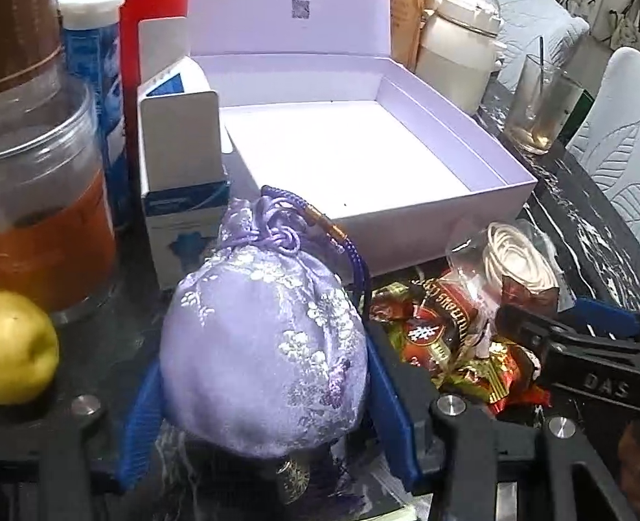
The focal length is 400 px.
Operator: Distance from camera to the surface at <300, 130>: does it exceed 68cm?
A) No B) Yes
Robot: A
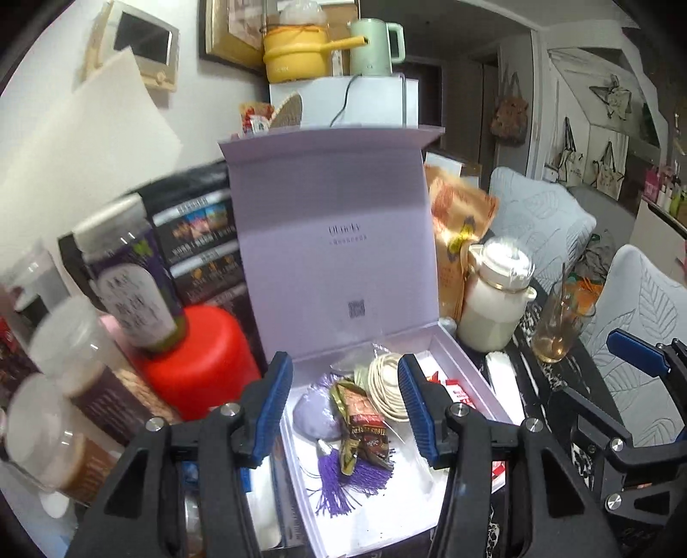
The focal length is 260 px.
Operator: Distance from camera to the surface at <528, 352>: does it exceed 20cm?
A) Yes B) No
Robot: A
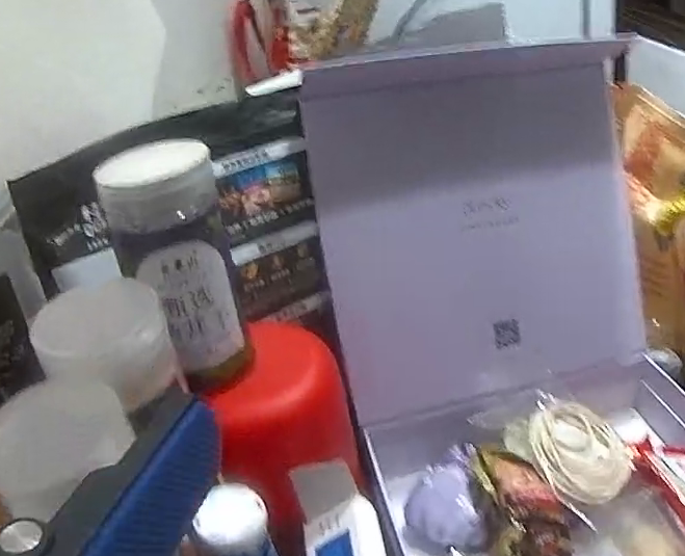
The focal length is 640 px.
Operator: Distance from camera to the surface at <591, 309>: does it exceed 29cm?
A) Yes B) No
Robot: A
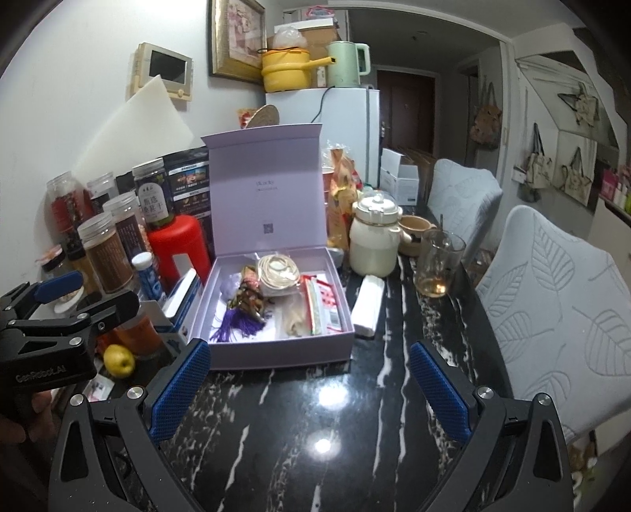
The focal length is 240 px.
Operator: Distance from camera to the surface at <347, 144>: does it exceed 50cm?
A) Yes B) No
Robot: A
